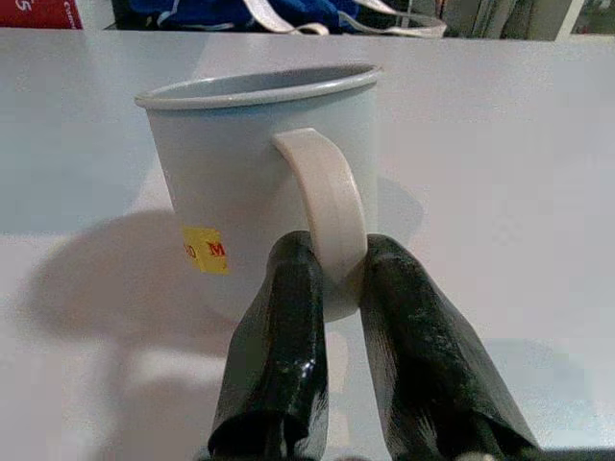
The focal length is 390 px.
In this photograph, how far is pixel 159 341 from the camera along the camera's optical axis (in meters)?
0.141

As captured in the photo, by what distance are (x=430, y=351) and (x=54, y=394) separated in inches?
4.84

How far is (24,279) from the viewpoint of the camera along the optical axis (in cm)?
16.3

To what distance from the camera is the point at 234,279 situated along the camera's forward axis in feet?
0.440

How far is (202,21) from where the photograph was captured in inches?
23.88

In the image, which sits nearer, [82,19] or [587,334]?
[587,334]

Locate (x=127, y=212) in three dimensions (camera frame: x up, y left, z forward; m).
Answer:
(0.007, 0.093, 0.203)

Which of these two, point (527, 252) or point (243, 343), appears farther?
point (527, 252)

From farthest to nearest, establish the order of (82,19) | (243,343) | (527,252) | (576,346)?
1. (82,19)
2. (527,252)
3. (576,346)
4. (243,343)

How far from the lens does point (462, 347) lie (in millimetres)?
62

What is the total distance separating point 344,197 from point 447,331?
1.31 inches

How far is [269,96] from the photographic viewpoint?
9.9cm

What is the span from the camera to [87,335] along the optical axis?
5.59 inches

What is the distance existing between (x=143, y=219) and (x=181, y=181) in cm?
8.6

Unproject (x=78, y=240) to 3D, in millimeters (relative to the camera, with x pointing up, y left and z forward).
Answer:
(-7, 108, 184)

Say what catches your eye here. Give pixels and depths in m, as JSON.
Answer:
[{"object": "pale handle", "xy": [328, 206], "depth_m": 0.081}]

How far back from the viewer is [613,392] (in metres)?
0.132
